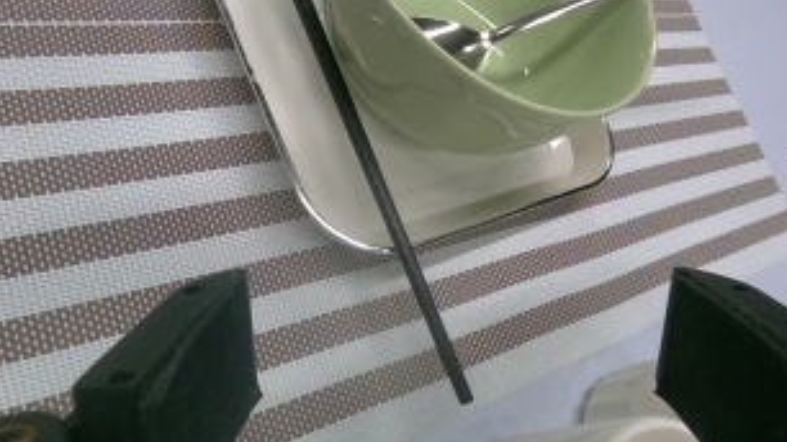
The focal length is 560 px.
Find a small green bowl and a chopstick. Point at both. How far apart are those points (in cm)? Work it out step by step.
Small green bowl: pixel (572, 68), depth ~ 22.5 cm
Chopstick: pixel (361, 142), depth ~ 18.4 cm
Difference across the image ~ 9.1 cm
Depth difference = 22.5 - 18.4 = 4.1 cm
Total distance = sqrt(difference across the image**2 + depth difference**2) = sqrt(9.1**2 + 4.1**2) = 10.0 cm
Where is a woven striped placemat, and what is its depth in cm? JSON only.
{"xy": [75, 183], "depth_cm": 16.3}
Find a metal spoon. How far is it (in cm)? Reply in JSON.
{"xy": [466, 42], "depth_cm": 20.3}
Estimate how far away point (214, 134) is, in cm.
18.7
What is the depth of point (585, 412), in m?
0.219
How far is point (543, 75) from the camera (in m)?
0.234
